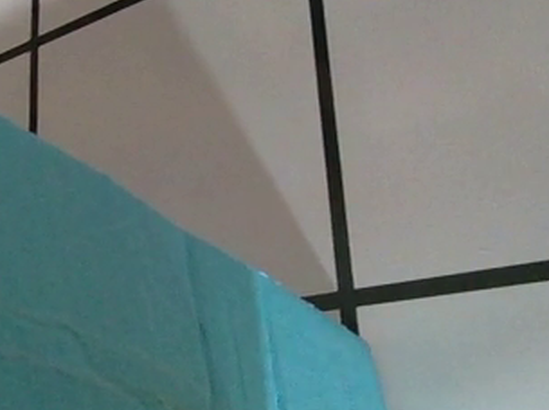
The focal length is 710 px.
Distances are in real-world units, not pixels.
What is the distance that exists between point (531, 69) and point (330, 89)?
0.147 ft

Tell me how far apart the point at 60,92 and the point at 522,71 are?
0.14m

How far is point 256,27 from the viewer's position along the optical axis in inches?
7.49

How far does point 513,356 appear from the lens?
0.467ft

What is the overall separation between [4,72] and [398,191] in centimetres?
14.7

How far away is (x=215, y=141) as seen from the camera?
188 millimetres

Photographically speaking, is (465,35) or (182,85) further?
(182,85)

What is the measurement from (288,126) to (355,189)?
0.082 ft

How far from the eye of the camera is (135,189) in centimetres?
19.6

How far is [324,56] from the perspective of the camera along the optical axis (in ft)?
0.58

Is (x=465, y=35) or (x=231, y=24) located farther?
(x=231, y=24)

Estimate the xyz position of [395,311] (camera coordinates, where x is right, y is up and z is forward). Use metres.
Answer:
(0.025, -0.023, 0.155)

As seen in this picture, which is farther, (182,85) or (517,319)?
(182,85)

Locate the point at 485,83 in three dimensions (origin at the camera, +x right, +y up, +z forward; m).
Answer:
(0.044, 0.026, 0.158)

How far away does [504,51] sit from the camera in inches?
6.21

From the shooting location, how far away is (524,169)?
0.492ft

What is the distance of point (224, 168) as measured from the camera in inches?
7.25

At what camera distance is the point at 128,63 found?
0.685 feet

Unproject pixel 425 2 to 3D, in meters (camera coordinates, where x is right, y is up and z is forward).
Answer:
(0.034, 0.046, 0.169)

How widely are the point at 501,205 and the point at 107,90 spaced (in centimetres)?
11.9

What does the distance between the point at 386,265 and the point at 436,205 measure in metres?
0.02
